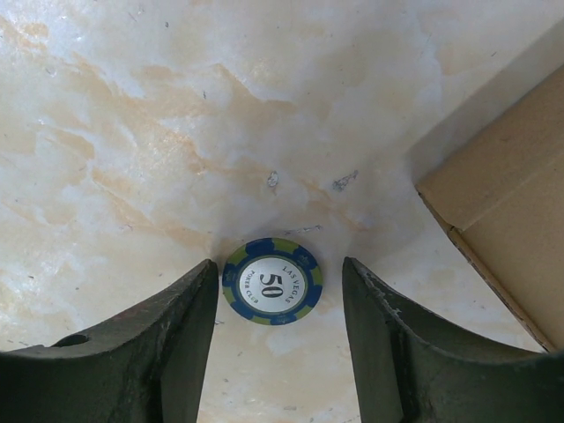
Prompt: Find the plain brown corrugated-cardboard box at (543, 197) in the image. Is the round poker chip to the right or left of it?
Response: Left.

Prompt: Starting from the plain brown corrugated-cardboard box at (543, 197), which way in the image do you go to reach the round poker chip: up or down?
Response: Down.

